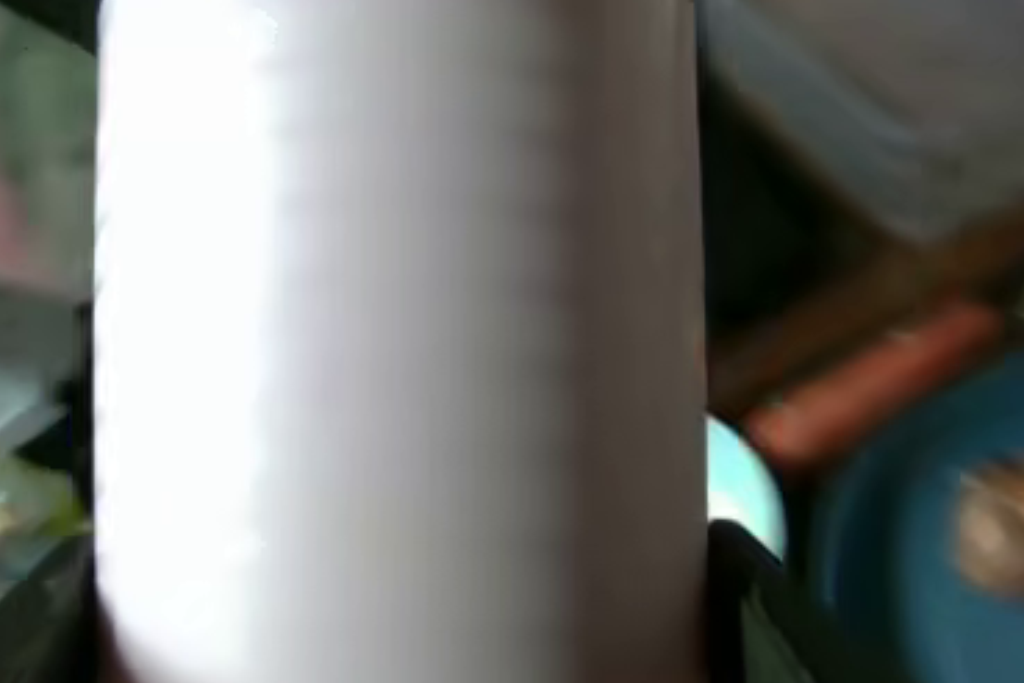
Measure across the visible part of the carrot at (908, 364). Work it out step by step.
Actual span ≈ 13.1 cm
Edges: (765, 451), (998, 311)
Span in pixels = sqrt((998 - 765)^2 + (451 - 311)^2) = 272 px
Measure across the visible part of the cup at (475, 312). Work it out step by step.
Actual span ≈ 6.0 cm
Edges: (95, 312), (703, 312)
Span in pixels = 703 - 95 = 608 px
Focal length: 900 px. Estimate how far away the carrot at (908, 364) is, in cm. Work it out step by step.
Depth = focal length * actual span / span in pixels = 900 * 13.1 / 272 = 43.3 cm
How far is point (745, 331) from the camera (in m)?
0.48
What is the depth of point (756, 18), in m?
0.49
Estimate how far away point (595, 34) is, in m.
0.08
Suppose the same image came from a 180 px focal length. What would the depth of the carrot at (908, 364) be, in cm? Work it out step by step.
Depth = focal length * actual span / span in pixels = 180 * 13.1 / 272 = 8.7 cm
